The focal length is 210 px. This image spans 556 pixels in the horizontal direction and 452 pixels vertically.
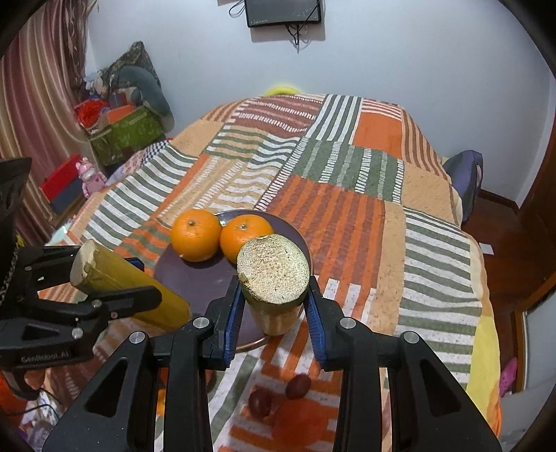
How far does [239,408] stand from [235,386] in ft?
0.072

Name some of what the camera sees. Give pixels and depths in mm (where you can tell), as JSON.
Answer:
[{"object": "wall screen", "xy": [283, 12]}, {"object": "dark purple plate", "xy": [208, 278], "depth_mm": 248}]

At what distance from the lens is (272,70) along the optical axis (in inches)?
39.26

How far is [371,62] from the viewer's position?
802 millimetres

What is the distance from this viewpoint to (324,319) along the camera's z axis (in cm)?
8.1

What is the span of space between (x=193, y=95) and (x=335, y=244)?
1.484 meters

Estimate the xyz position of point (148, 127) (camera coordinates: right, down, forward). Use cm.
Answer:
(-91.4, -76.3, 126.2)

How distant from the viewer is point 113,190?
0.342m

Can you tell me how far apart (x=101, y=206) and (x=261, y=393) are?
42.0 cm

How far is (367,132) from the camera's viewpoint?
41.7 cm

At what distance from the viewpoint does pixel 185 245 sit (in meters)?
0.235

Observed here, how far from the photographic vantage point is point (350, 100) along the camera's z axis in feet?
1.663

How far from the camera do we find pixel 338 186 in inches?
13.51

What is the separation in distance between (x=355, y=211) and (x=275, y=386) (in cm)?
24.6

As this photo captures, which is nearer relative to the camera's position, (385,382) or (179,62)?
(385,382)

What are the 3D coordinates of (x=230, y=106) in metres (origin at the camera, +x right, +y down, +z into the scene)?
(-0.112, -0.330, 0.500)

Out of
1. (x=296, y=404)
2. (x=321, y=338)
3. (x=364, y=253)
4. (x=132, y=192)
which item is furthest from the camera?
(x=132, y=192)

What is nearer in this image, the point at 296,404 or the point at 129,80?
the point at 296,404
